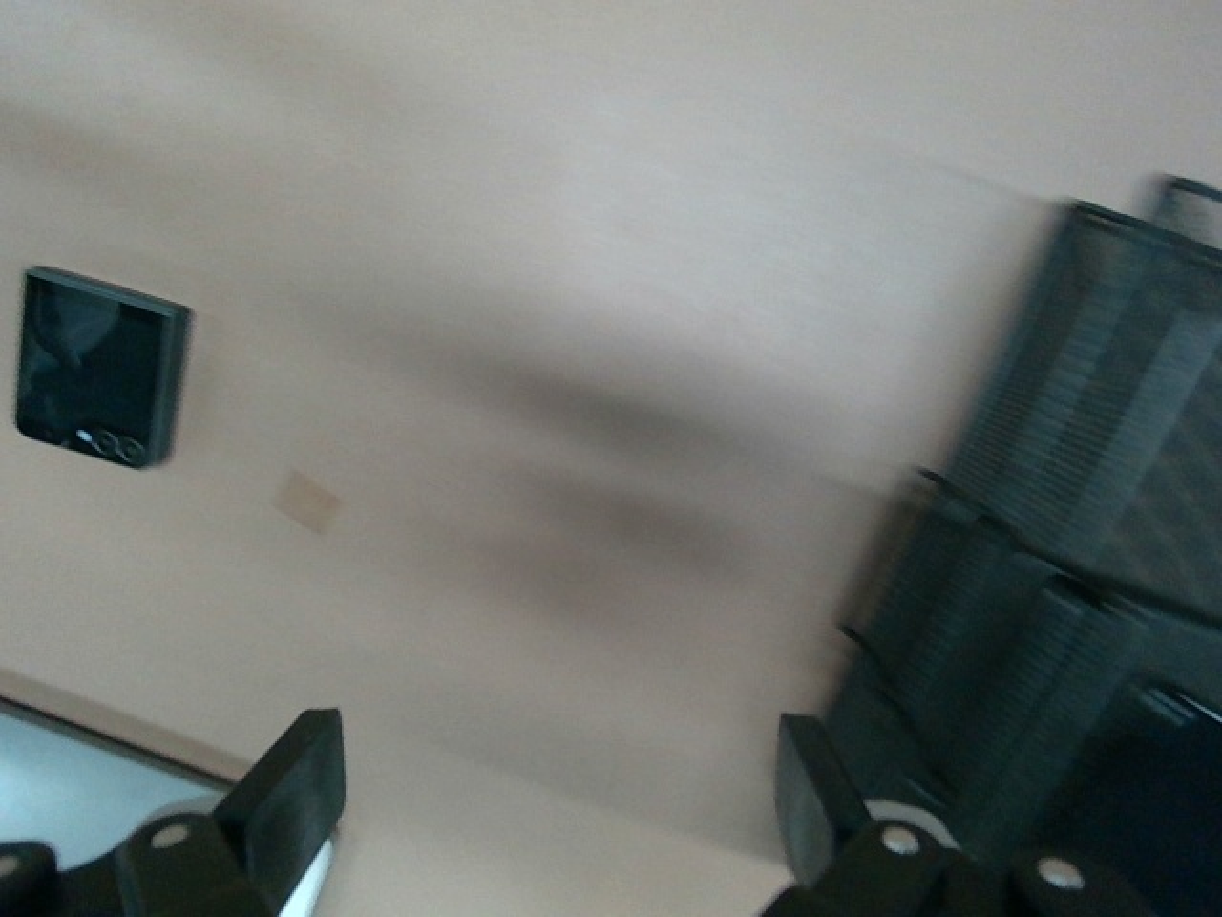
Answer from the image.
[INFO] width across the small squarish black phone (centimeters): 7.7
[INFO] depth reading for the small squarish black phone (centimeters): 35.6
